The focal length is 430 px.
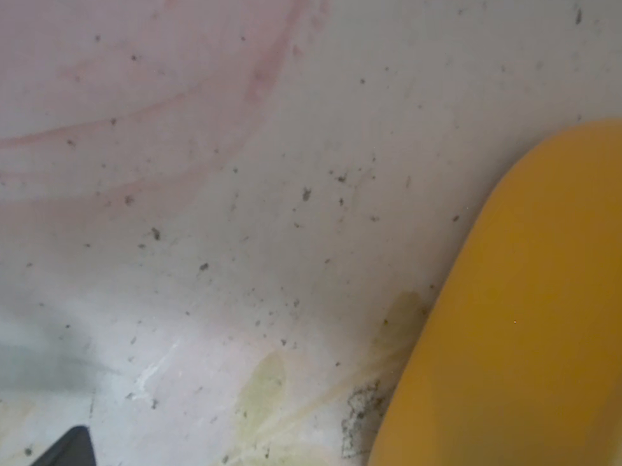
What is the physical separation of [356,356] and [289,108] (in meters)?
0.069

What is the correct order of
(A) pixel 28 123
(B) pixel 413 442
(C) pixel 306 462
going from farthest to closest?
(C) pixel 306 462, (B) pixel 413 442, (A) pixel 28 123

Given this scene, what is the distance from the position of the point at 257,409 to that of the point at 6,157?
3.42 inches

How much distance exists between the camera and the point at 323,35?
10.2 cm

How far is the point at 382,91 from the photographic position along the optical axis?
0.110m

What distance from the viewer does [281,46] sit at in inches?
3.94

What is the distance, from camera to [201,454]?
122 millimetres

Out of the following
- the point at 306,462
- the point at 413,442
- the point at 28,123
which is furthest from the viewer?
the point at 306,462

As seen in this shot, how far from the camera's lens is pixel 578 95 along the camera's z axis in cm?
12.7

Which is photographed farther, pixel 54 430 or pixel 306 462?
pixel 306 462

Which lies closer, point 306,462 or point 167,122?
point 167,122

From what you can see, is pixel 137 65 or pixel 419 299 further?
pixel 419 299

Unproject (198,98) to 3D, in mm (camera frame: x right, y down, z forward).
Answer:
(-26, -30, 98)

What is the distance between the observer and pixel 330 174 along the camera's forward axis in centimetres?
11.2

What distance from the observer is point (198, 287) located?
110 mm

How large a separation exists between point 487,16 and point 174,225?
3.78 inches

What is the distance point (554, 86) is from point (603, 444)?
0.306 feet

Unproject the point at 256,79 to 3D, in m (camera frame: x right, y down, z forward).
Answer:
(-0.013, -0.035, 0.100)

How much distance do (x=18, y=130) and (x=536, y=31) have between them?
0.132 m

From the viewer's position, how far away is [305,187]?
0.111 metres

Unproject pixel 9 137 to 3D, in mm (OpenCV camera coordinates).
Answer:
(-65, -20, 89)

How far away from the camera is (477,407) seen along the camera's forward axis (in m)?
0.092

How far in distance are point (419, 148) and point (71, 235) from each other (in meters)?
0.090
